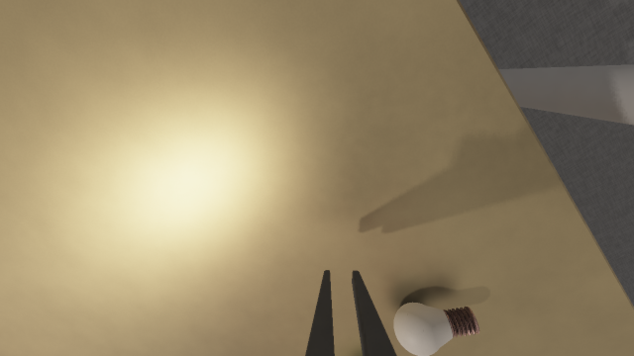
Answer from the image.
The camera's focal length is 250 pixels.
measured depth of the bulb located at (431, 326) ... 15.8 cm
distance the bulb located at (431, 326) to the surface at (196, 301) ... 17.0 cm
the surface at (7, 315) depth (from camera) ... 20.7 cm
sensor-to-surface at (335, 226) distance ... 16.0 cm
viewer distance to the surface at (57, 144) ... 14.6 cm
